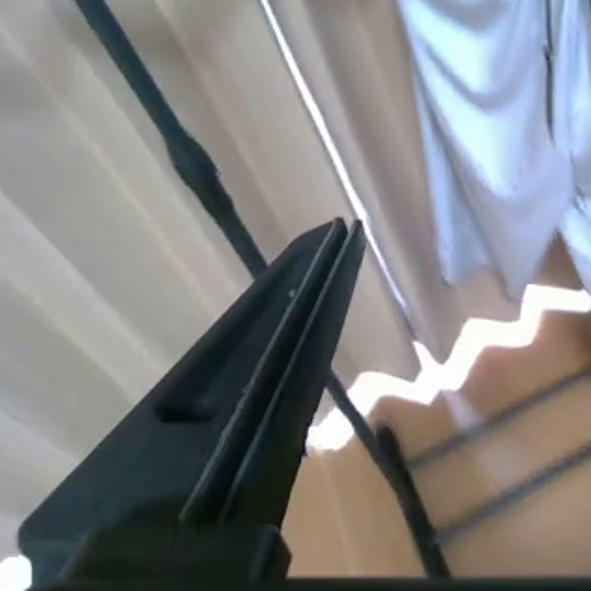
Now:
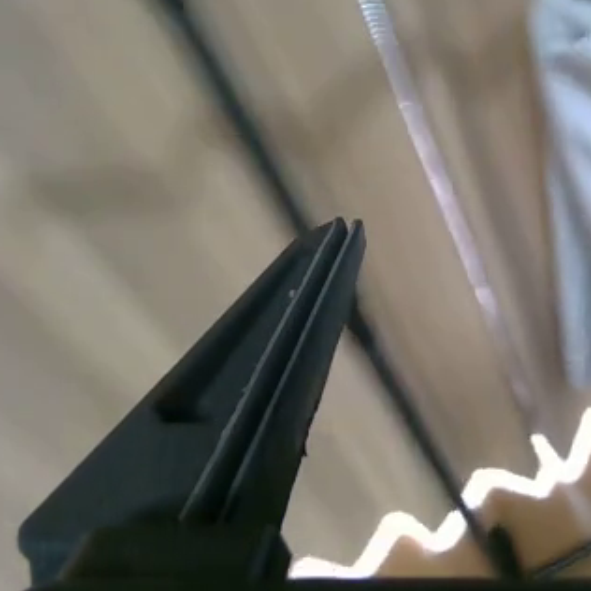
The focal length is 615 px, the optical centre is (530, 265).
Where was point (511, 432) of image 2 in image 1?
[393, 338]
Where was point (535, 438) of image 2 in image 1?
[416, 344]
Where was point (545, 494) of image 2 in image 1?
[429, 400]
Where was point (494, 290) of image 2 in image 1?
[362, 192]
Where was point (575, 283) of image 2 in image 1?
[439, 192]
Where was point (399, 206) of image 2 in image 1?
[270, 112]
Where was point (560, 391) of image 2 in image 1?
[435, 299]
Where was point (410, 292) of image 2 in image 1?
[286, 197]
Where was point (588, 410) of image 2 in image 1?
[468, 321]
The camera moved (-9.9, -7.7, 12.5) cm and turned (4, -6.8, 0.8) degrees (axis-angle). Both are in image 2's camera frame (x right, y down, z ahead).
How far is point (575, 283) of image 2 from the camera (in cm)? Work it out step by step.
Same point in image 1: (439, 192)
Lens distortion: small
Without the rotation = (439, 192) rotated by (-4, 6.8, -0.8) degrees = (512, 237)
Parallax in x = 512 - 575 = -63 px
Pixels from centre = 512 - 530 = -18 px
Depth = (focal length * move right - pixels from centre * move ahead) / parallax = (615 * (-9.9) - (-18) * 12.5) / (-63) = (-6088.5 - (-225)) / (-63) = -5863.5 / (-63) = 93.1 cm
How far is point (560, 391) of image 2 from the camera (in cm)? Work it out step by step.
Same point in image 1: (435, 299)
Lens distortion: small
Without the rotation = (435, 299) rotated by (-4, 6.8, -0.8) degrees = (509, 343)
Parallax in x = 509 - 560 = -51 px
Pixels from centre = 509 - 530 = -21 px
Depth = (focal length * move right - pixels from centre * move ahead) / parallax = (615 * (-9.9) - (-21) * 12.5) / (-51) = (-6088.5 - (-262.5)) / (-51) = -5826 / (-51) = 114.2 cm
